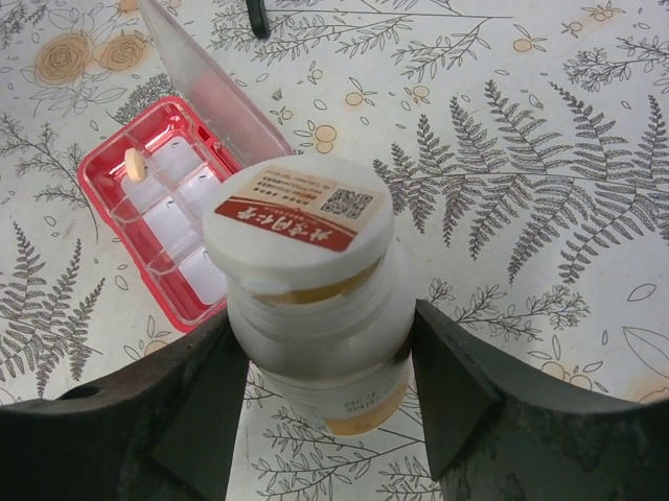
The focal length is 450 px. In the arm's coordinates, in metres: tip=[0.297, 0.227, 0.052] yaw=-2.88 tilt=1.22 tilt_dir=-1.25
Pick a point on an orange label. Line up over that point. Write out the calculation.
Orange label: pixel (313, 209)
Going straight down, the gripper lands at: (328, 311)
Gap right in the picture ≈ 0.008 m (measured in the arm's xy plane; from this camera angle, the point appears left of the landing spot)
Gap up in the picture ≈ 0.006 m
Picture right, in the arm's axes = (cos(yaw), sin(yaw)) = (cos(-2.88), sin(-2.88)) = (-0.966, -0.259)
Picture up, in the arm's axes = (-sin(yaw), cos(yaw)) = (0.259, -0.966)
Move = gap right × picture right + gap up × picture up = 0.008 × (-0.966, -0.259) + 0.006 × (0.259, -0.966) = (-0.006, -0.008) m
Target = tip + move = (0.297, 0.227) + (-0.006, -0.008) = (0.291, 0.219) m
Length of the move = √((-0.006)² + (-0.008)²) = 0.010 m
Lined up before moving (within 0.02 m)? 0.010 < 0.02, so yes
